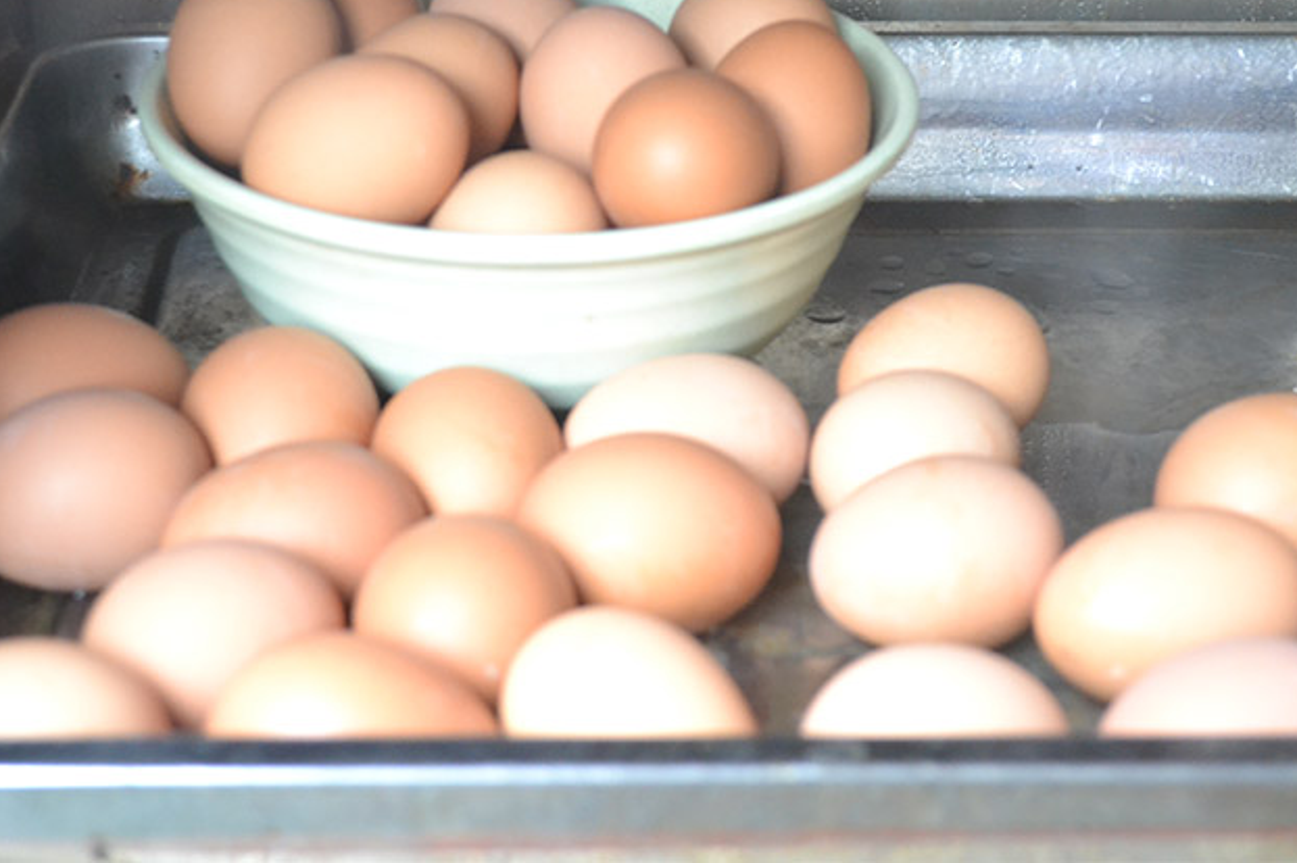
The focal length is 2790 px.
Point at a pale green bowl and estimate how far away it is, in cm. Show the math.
Pixel: (543, 276)
Endpoints: (236, 276), (855, 213)
Span in pixels = √((855 - 236)² + (276 - 213)²) = 622 px
Actual span ≈ 15.1 cm
Depth = focal length × actual span / span in pixels = 2790 × 15.1 / 622 = 67.7 cm
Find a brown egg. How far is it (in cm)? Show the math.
Pixel: (347, 695)
Endpoints: (222, 691), (486, 703)
Span in pixels = √((486 - 222)² + (703 - 691)²) = 264 px
Actual span ≈ 5.2 cm
Depth = focal length × actual span / span in pixels = 2790 × 5.2 / 264 = 55.0 cm
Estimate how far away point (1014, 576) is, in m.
0.605
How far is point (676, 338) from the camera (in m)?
0.684
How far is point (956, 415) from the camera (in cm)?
64.3
